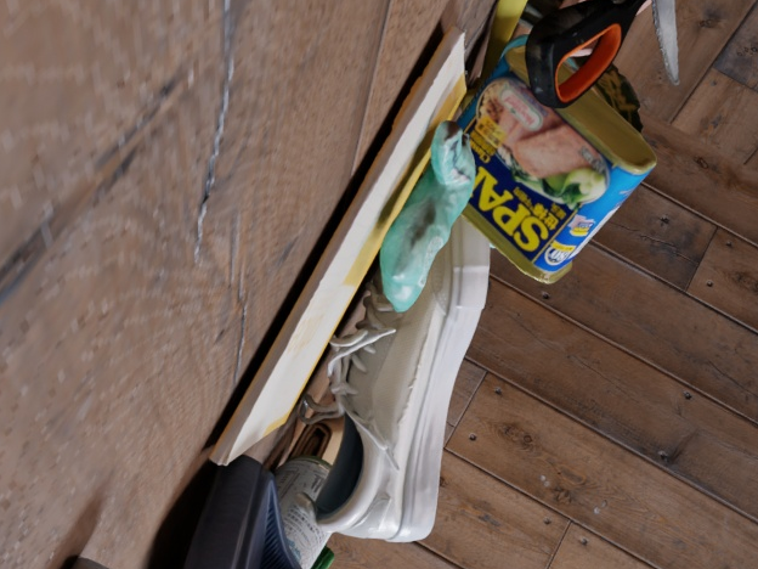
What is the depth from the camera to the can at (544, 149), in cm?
60.4
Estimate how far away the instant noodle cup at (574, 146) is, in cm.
74.3
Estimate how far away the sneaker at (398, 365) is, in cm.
69.3
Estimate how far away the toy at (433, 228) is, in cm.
55.2
